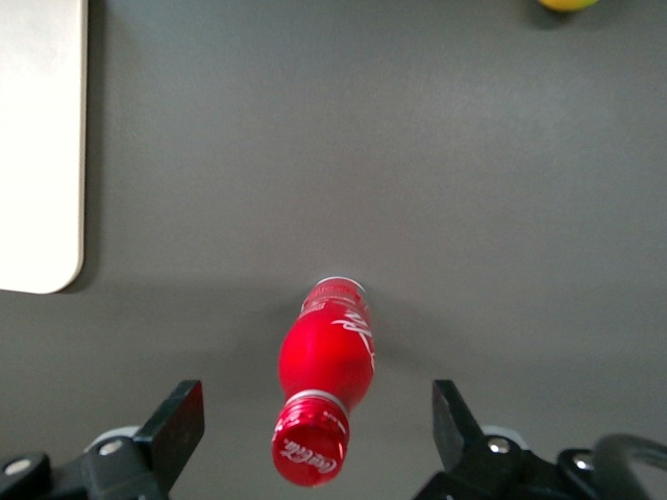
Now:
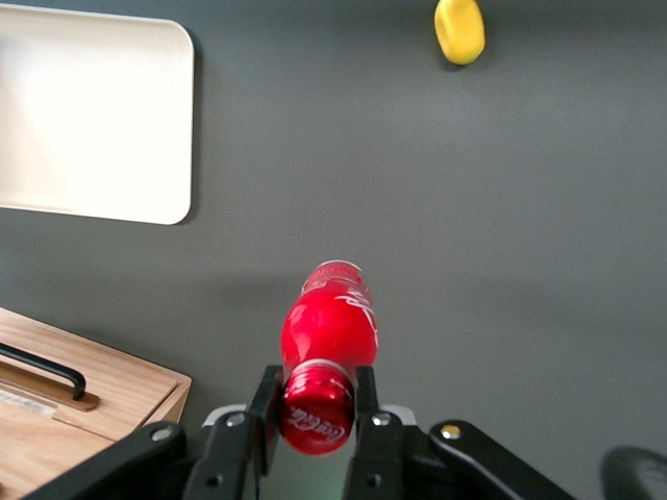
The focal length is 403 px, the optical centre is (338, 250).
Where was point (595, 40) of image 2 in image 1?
out of view
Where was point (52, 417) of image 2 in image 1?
out of view
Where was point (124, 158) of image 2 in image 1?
out of view
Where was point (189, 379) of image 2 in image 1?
out of view
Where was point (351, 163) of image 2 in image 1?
[368, 187]
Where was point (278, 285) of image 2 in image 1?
[237, 402]
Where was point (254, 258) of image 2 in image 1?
[195, 355]
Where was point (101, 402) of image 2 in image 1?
out of view
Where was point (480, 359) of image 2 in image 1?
out of view
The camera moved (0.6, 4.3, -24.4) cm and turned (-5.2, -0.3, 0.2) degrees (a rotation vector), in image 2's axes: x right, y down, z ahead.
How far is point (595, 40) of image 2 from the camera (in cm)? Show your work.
Match in image 1: out of view, so can't triangulate
Depth by eye ≈ 50.6 cm
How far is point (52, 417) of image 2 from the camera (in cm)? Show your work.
Match in image 1: out of view, so can't triangulate
Depth by eye ≈ 46.7 cm
